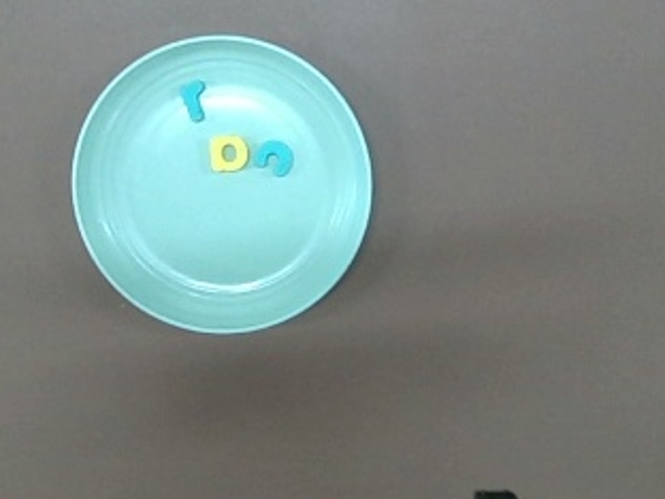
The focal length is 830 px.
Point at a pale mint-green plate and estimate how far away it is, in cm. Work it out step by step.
Pixel: (222, 252)
Edges: (73, 184), (371, 184)
Apparent size = 371 − 73 = 298 px
Actual size ≈ 19.8 cm
Distance = focal length × actual size / apparent size = 830 × 19.8 / 298 = 55.1 cm
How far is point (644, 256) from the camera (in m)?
0.568
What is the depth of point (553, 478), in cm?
58.9
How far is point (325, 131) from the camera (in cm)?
55.0
